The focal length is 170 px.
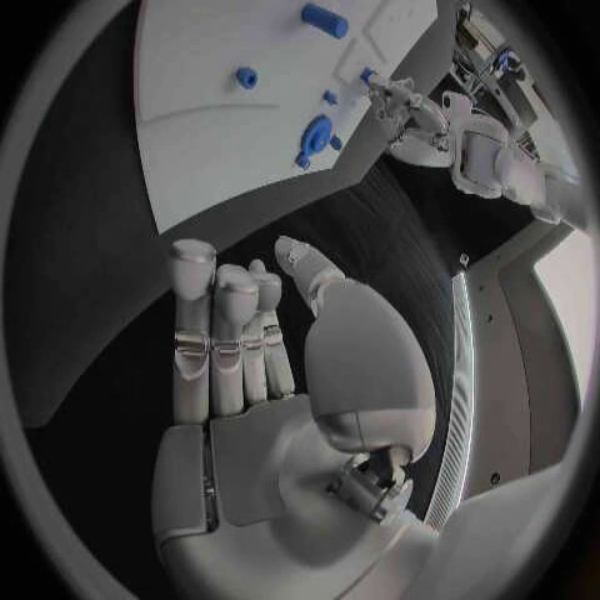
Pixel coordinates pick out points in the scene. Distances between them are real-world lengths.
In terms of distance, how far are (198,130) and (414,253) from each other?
203.8 cm

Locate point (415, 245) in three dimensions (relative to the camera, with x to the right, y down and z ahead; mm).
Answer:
(1403, -500, 1633)

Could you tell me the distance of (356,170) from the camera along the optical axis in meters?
0.54

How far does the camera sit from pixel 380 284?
3.624ft

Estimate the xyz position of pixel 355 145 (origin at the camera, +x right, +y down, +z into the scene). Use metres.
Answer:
(0.161, -0.329, 0.363)

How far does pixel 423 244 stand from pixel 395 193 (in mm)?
648

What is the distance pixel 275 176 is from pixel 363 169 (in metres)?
0.52

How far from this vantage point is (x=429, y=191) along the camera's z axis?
1928 mm

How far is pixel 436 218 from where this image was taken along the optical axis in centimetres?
200.3

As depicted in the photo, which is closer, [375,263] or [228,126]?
[228,126]

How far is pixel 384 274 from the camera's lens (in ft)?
3.81

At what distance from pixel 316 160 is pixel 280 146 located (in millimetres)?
126

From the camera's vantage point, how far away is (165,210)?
13.5cm

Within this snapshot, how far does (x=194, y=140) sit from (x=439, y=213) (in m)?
3.14

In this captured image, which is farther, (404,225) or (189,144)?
(404,225)

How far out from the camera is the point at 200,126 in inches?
4.01

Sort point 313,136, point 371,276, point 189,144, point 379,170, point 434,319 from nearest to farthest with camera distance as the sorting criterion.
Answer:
point 189,144
point 313,136
point 371,276
point 434,319
point 379,170

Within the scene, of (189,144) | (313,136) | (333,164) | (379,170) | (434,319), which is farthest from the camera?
(379,170)

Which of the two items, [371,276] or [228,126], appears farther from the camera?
[371,276]

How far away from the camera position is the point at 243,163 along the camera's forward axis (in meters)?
0.17

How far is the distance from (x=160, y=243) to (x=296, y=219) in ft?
2.73

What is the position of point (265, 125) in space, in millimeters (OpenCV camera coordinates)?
(-34, -157, 151)

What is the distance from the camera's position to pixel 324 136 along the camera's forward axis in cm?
21.0
